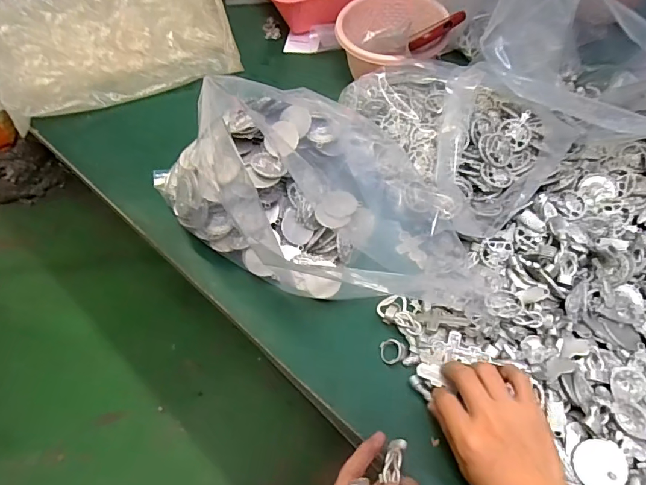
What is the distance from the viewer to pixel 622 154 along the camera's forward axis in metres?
0.484

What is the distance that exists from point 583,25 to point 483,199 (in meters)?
0.344

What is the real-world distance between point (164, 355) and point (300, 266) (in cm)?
84.2

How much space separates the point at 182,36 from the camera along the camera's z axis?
0.672m

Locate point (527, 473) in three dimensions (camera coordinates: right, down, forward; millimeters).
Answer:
(138, 156, 303)

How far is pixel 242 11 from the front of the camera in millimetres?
756

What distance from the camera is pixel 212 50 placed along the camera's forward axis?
0.670m

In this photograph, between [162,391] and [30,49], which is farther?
[162,391]

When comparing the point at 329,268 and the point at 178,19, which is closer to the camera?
the point at 329,268

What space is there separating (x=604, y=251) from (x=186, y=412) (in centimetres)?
102.3

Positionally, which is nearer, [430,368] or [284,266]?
[430,368]

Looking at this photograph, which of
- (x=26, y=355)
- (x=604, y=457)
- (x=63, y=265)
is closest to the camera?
(x=604, y=457)

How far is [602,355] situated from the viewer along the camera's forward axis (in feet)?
1.350

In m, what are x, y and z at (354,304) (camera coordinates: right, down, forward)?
(0.031, 0.061, 0.446)

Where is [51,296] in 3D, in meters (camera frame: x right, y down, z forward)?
(-0.738, 0.147, 1.220)

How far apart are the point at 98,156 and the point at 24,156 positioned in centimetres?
94.4

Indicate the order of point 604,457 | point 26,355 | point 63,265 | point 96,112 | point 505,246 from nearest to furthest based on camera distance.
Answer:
point 604,457 → point 505,246 → point 96,112 → point 26,355 → point 63,265

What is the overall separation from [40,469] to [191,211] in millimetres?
900

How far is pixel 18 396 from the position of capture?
1.095 metres

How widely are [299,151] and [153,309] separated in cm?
86.2

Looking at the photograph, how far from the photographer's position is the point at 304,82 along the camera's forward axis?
66.4cm

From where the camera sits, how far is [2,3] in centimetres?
66.0

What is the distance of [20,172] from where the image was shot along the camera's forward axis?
1.343 metres
